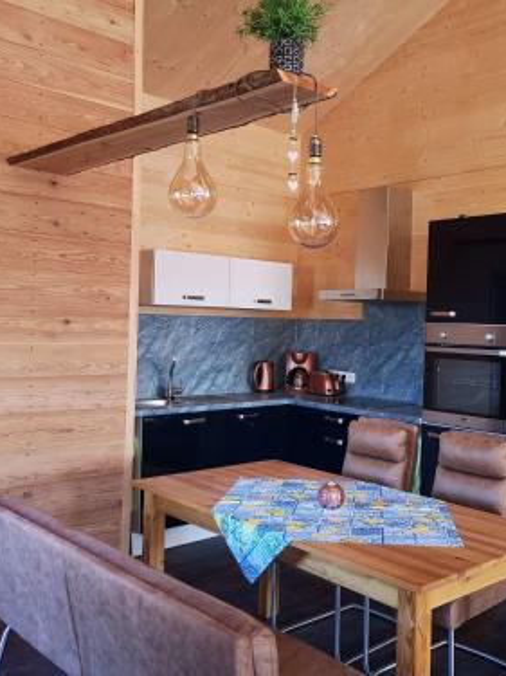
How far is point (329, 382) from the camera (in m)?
5.492
